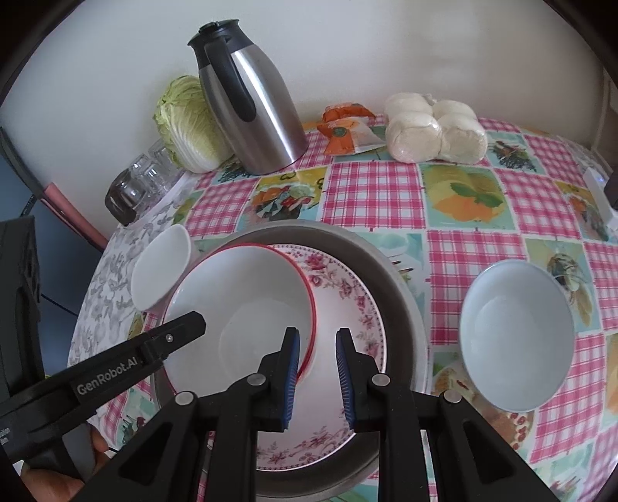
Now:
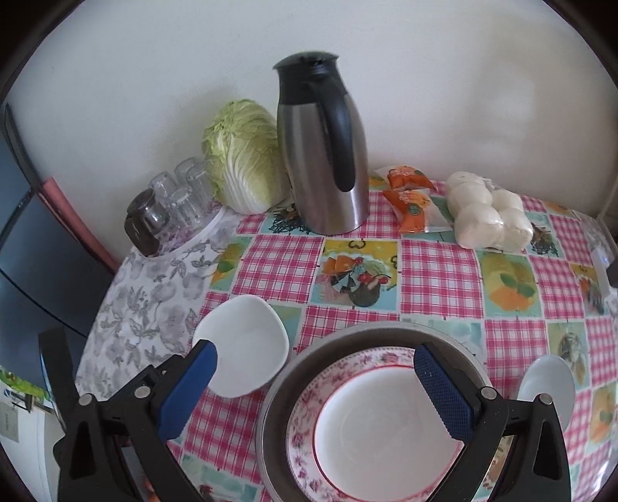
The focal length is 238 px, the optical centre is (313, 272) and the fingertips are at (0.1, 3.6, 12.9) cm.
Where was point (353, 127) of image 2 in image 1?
[263, 70]
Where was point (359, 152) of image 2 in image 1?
[274, 92]
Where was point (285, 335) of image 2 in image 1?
[189, 249]
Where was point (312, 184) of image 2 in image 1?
[239, 128]
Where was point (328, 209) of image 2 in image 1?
[260, 148]
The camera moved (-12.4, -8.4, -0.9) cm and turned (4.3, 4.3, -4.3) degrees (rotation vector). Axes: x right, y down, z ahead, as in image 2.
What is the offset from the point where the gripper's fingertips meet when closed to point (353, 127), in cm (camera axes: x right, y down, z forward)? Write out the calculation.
Same point in image 1: (263, 70)
Lens distortion: too large to triangulate
Estimated depth ≈ 26.0 cm
Right of the camera ≈ 5.1 cm
Down from the camera ≈ -18.4 cm
Offset = (right, down, depth) - fingertips = (5.1, -18.4, 26.0) - (0.1, 3.6, 12.9) = (5.0, -22.0, 13.1) cm
Between the fingers? no
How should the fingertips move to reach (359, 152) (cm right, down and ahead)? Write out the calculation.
Same point in image 1: (274, 92)
Lens distortion: too large to triangulate
Estimated depth ≈ 29.3 cm
Right of the camera ≈ 6.4 cm
Down from the camera ≈ -16.5 cm
Offset = (right, down, depth) - fingertips = (6.4, -16.5, 29.3) - (0.1, 3.6, 12.9) = (6.3, -20.1, 16.4) cm
Between the fingers? no
